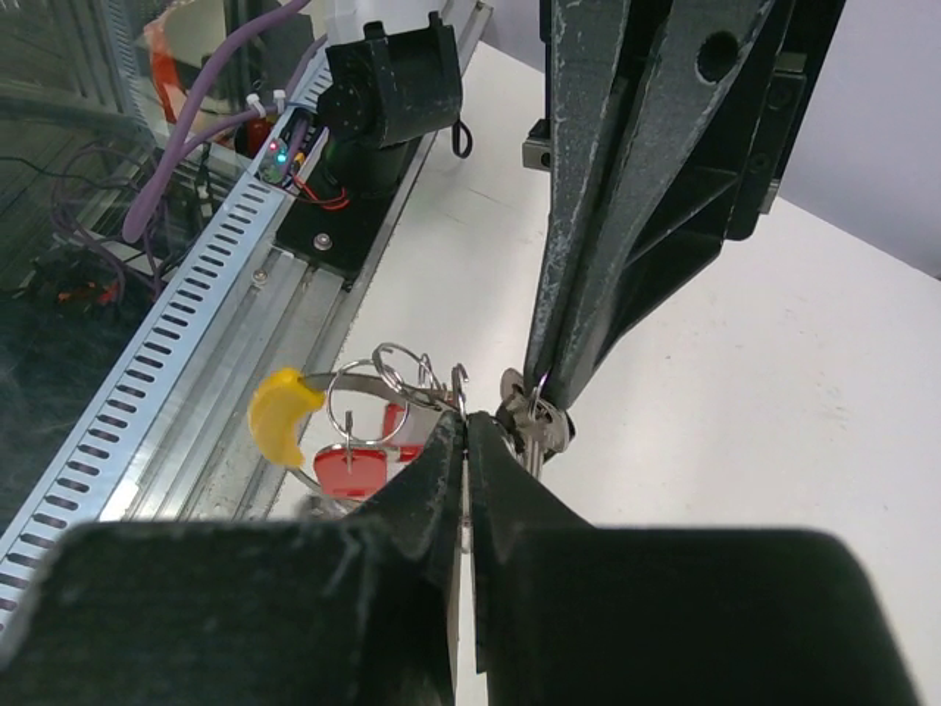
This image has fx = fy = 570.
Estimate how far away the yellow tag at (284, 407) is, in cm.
16.9
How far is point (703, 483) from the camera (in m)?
0.480
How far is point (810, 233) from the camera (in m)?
0.677
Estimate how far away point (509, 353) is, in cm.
46.9
